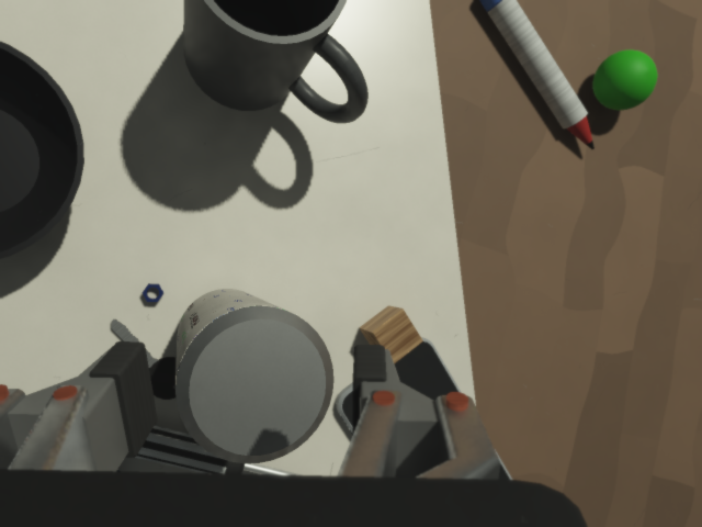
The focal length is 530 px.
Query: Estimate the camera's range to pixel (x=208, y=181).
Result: about 298 mm
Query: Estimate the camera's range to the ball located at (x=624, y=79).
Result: about 350 mm
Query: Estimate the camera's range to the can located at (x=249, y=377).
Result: about 172 mm
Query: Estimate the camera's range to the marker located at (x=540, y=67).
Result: about 350 mm
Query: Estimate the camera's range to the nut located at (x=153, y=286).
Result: about 284 mm
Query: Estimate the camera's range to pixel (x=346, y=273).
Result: about 323 mm
